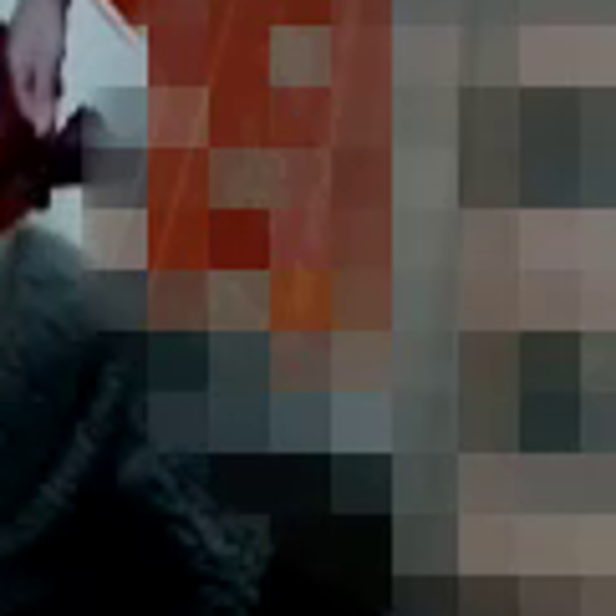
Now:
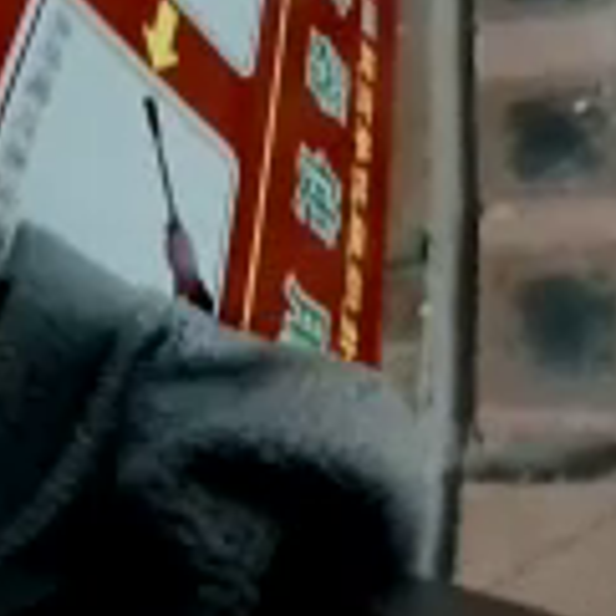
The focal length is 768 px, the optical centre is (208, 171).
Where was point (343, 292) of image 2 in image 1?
out of view
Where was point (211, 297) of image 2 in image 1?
out of view
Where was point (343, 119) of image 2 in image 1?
hidden
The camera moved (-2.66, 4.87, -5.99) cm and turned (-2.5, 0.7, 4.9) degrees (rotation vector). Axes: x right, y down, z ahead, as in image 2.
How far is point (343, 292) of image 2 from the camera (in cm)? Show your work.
In image 1: out of view, so can't triangulate
Depth by eye: about 18.5 cm
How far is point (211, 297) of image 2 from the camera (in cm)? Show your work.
In image 1: out of view, so can't triangulate
Depth by eye: about 13.9 cm
